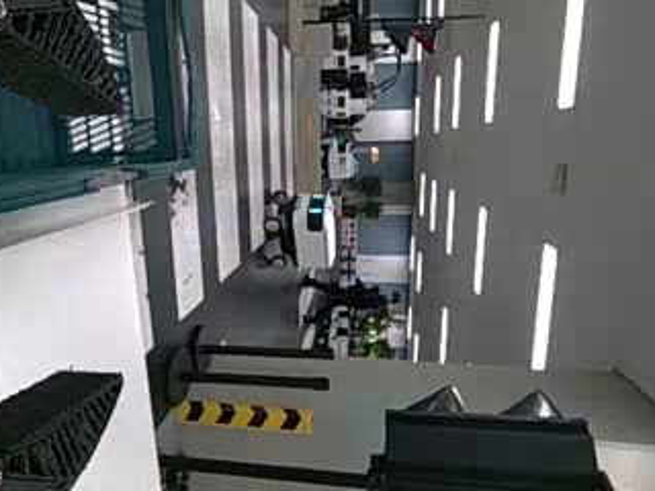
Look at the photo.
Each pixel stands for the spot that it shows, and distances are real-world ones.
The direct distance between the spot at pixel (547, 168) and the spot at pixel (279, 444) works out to 3.34 metres.
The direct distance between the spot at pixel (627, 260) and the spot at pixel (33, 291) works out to 3.30 metres.
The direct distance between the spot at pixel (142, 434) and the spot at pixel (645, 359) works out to 2.98 metres.
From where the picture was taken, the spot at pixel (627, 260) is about 2.92 metres away.
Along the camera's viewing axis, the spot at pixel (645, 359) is 2.73 metres out.
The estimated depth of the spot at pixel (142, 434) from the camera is 0.67 metres.
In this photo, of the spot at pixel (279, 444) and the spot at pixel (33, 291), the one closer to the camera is the spot at pixel (33, 291).
